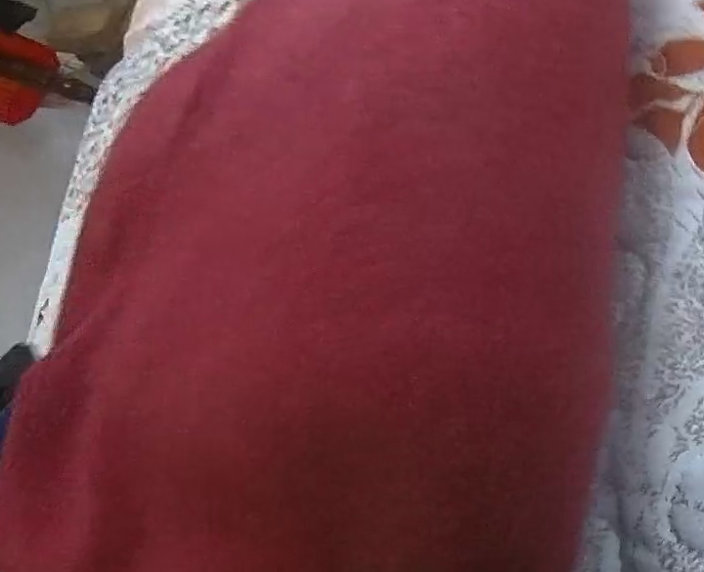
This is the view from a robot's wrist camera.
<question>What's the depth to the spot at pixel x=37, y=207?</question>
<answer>About 188.9 cm.</answer>
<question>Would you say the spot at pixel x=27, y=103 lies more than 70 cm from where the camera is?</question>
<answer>Yep.</answer>
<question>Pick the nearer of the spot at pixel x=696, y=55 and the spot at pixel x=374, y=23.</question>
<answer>The spot at pixel x=696, y=55.</answer>
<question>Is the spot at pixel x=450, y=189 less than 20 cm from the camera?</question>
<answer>Yep.</answer>
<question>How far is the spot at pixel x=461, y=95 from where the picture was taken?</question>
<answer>About 13.7 cm.</answer>
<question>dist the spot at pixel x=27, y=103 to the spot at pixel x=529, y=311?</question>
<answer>About 203.0 cm.</answer>
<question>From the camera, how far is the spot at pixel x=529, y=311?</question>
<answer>About 11.8 cm.</answer>
